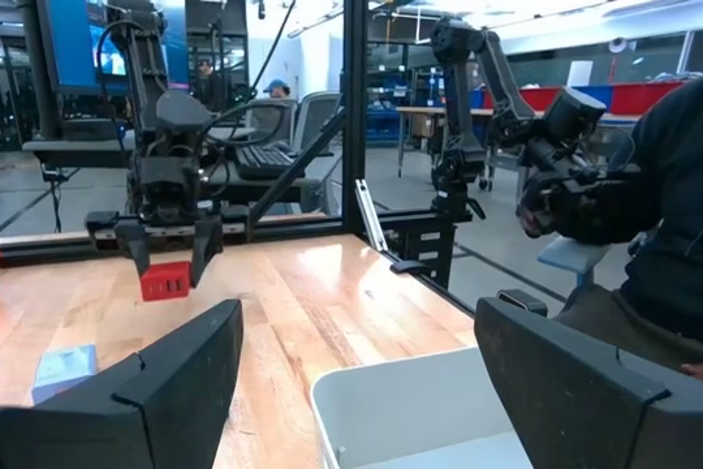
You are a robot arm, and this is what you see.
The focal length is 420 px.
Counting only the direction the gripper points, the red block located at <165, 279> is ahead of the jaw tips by 29.2 centimetres.
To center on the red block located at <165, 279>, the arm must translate left.
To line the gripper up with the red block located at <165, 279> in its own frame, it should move 16.7 centimetres to the left and 13.0 centimetres down.
